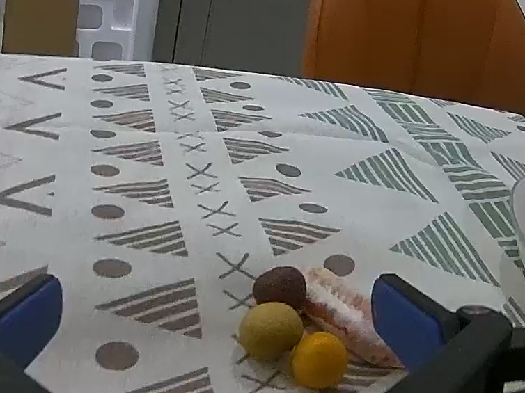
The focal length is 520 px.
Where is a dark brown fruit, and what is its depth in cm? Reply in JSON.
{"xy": [279, 286], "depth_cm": 24.1}
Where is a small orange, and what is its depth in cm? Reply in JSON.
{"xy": [318, 358], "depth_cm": 20.8}
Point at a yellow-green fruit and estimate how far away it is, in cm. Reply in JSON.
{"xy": [270, 328], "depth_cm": 22.0}
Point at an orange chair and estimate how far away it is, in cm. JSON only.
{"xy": [420, 19], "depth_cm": 78.4}
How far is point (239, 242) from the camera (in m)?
0.28
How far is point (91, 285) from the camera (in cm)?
24.0
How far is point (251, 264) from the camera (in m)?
0.27
